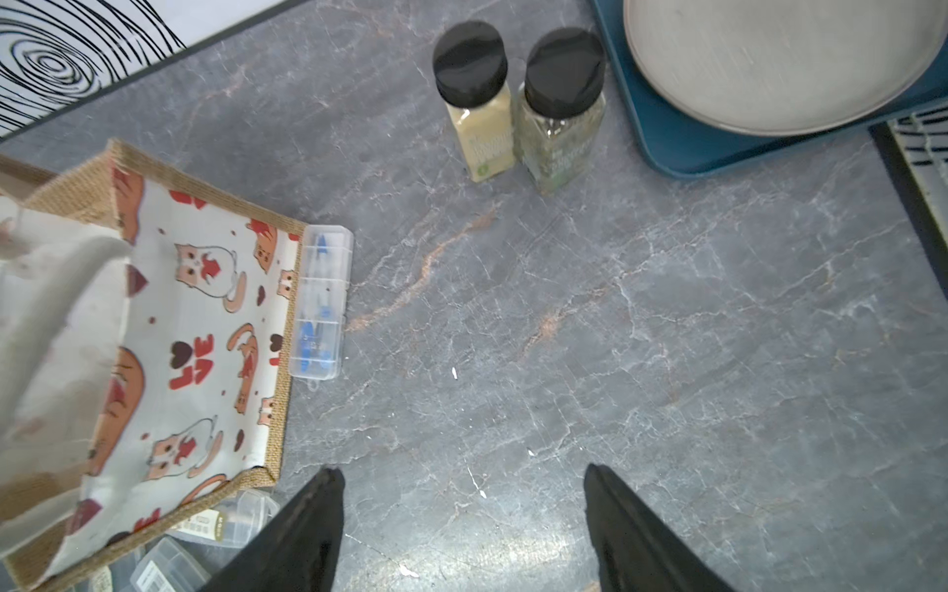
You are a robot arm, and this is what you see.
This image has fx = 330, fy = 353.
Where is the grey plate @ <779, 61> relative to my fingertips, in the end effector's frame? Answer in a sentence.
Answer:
The hand-frame displacement from the fingertips to the grey plate @ <779, 61> is 22.8cm to the right, 12.2cm up and 22.7cm forward.
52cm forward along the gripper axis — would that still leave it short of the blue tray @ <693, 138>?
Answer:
no
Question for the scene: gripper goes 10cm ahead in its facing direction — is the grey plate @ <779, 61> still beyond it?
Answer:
yes
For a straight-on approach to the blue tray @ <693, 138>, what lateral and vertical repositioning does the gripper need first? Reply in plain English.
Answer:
Needs 17.2cm to the right and 7.4cm up to point at the blue tray @ <693, 138>.
